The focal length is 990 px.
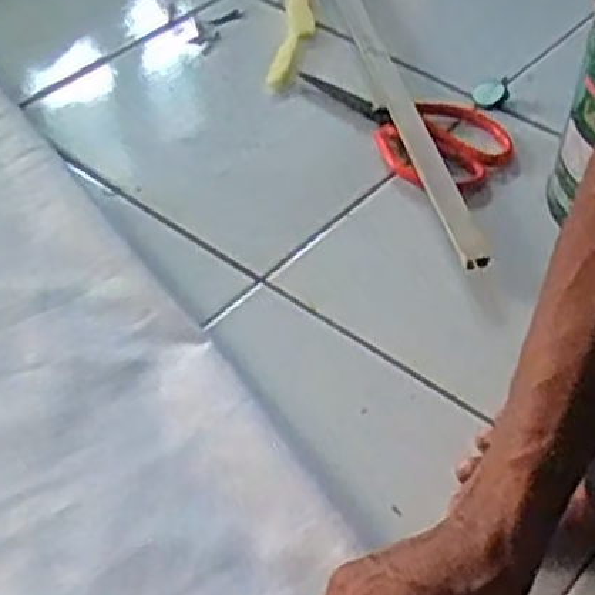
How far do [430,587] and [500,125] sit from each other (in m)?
0.474

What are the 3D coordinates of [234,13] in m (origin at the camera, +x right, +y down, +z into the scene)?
(-0.060, -0.272, 0.954)

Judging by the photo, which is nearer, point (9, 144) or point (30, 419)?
point (30, 419)

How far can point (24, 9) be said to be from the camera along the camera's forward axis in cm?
100.2

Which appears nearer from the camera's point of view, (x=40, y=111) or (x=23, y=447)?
(x=23, y=447)

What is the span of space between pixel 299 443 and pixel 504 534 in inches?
7.23

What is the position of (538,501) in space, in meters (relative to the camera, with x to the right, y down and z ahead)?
(0.112, 0.095, 0.454)

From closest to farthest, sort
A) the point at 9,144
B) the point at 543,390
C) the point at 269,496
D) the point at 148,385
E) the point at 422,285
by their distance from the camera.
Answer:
the point at 543,390
the point at 269,496
the point at 148,385
the point at 422,285
the point at 9,144

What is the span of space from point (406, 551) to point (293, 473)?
0.452ft

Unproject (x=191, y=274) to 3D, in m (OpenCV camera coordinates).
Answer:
(-0.075, -0.017, 0.708)

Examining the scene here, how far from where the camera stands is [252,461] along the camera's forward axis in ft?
1.960

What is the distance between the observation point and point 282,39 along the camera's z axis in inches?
35.83

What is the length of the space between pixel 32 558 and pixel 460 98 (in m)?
0.518

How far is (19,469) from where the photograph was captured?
60.3 centimetres

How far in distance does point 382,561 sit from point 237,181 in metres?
0.411

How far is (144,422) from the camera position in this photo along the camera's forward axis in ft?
2.053

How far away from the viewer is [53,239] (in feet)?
2.390

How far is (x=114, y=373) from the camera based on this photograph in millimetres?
651

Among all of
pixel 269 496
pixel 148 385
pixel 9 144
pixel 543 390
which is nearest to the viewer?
pixel 543 390

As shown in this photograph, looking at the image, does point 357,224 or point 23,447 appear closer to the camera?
point 23,447

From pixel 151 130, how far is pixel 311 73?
151mm

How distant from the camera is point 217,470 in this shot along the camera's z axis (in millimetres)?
594

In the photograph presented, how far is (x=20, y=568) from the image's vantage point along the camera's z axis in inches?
22.01
